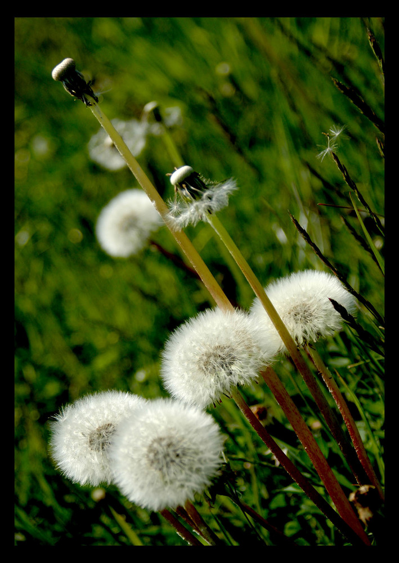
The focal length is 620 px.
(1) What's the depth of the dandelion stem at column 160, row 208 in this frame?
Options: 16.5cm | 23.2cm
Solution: 23.2cm
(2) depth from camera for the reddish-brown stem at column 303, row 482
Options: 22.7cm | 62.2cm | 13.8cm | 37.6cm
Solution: 22.7cm
